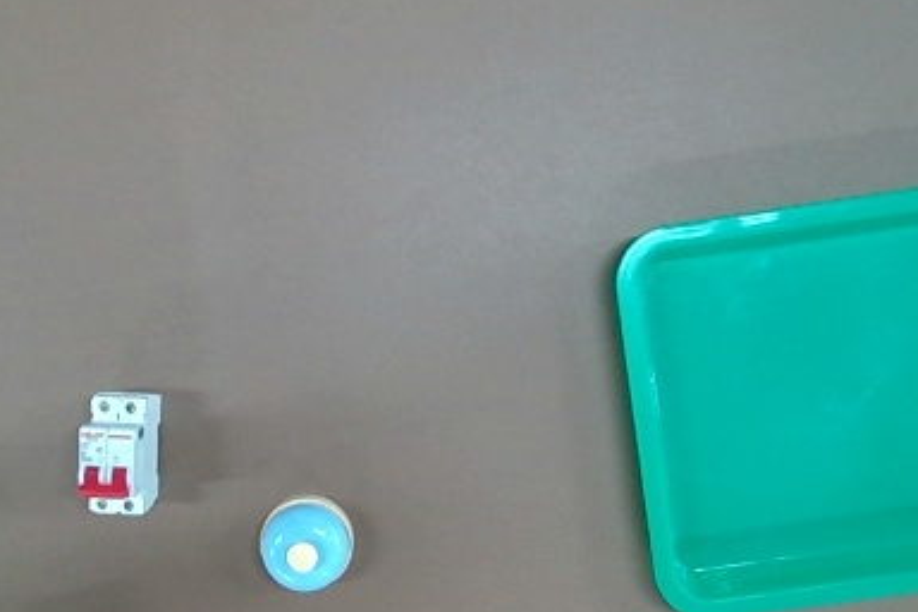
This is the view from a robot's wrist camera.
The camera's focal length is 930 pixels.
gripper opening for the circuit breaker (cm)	5.4
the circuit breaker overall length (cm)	7.8
